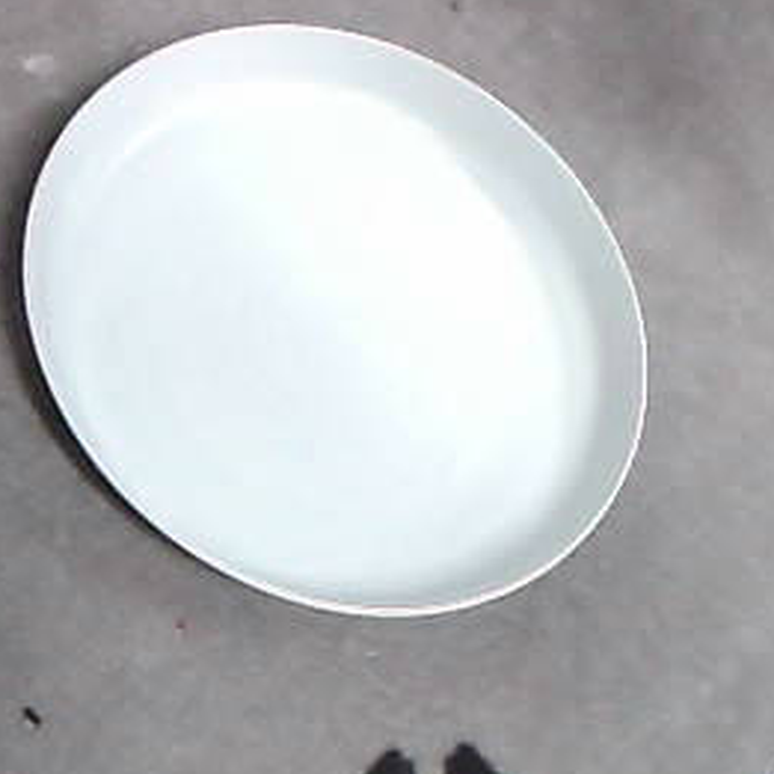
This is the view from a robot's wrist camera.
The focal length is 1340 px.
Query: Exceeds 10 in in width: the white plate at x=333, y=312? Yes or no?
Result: no
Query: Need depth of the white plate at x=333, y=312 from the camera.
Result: 15.7 in
